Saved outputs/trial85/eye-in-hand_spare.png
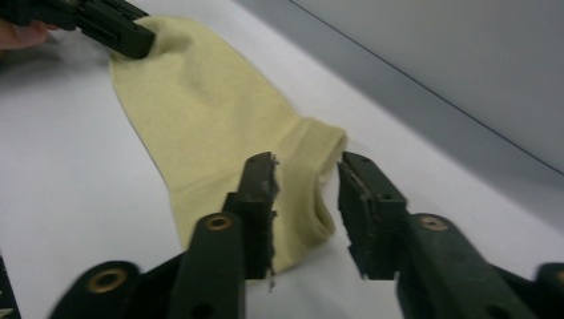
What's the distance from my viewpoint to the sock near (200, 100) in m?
~0.180 m.

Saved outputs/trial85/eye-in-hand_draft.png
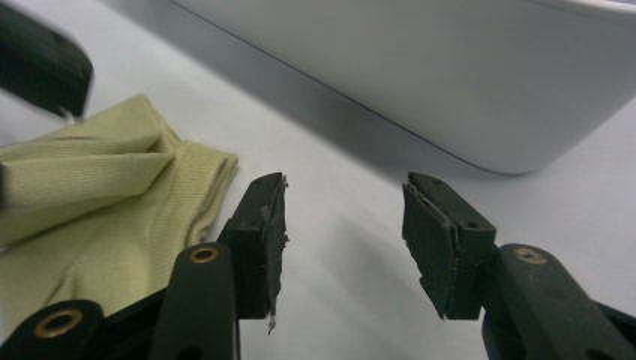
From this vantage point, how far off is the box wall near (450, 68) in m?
~0.111 m.

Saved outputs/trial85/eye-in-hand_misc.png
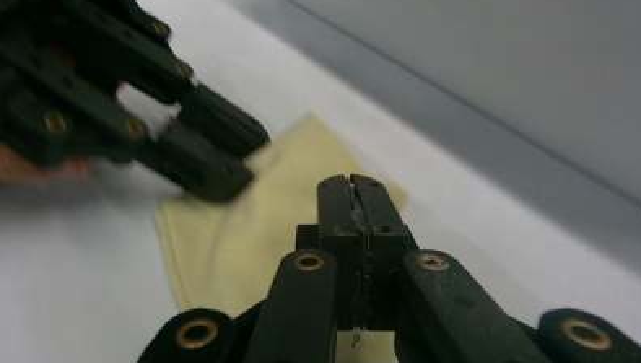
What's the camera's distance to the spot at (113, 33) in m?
~0.140 m.

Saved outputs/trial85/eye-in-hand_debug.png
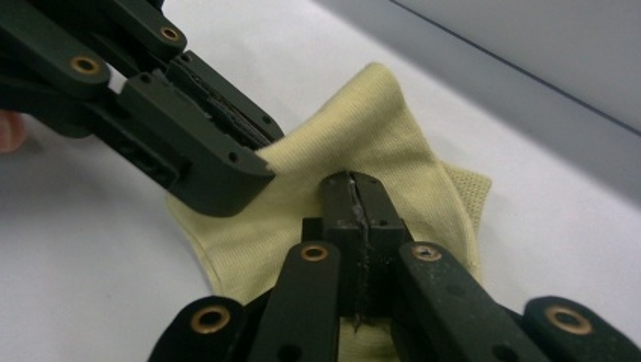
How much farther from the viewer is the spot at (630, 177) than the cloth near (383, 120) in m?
~0.035 m.

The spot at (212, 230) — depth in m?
~0.109 m.

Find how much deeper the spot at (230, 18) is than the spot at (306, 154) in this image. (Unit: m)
~0.114 m.

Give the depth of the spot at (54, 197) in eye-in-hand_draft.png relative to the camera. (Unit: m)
~0.094 m.

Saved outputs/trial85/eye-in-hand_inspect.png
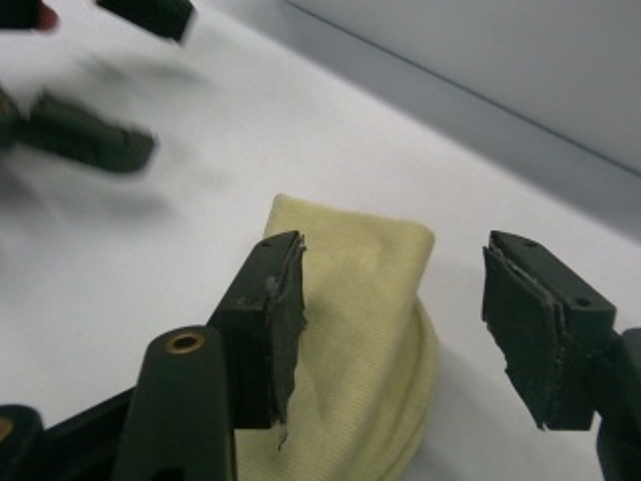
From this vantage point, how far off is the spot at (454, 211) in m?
~0.165 m.

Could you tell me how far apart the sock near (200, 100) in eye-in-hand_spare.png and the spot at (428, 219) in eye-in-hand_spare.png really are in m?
~0.149 m.

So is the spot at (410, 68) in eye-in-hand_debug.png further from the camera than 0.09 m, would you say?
Yep.

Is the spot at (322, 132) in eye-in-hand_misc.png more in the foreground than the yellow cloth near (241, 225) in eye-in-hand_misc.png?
Nope.

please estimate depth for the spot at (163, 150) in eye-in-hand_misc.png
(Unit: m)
~0.134 m.

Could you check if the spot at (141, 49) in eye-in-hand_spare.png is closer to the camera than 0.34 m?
Yep.

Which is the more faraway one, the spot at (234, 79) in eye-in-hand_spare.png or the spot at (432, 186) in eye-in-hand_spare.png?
The spot at (234, 79) in eye-in-hand_spare.png.

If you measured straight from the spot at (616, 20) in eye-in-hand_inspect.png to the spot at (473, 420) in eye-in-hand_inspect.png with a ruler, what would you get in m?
~0.127 m.

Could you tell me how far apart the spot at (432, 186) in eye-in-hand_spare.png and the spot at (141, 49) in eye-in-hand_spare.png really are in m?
~0.198 m.

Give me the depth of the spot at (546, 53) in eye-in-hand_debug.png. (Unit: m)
~0.131 m.

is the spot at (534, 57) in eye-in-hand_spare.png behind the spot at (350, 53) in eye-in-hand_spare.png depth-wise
Nope.

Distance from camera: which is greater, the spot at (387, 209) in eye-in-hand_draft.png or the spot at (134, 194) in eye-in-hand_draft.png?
The spot at (387, 209) in eye-in-hand_draft.png.

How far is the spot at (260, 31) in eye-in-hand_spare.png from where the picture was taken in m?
~0.213 m.

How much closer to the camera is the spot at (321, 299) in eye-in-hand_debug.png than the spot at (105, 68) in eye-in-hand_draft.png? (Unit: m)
0.142 m.

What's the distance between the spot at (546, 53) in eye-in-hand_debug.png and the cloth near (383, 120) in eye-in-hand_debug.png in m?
~0.097 m.

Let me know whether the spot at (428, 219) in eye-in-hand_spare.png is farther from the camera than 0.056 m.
Yep.

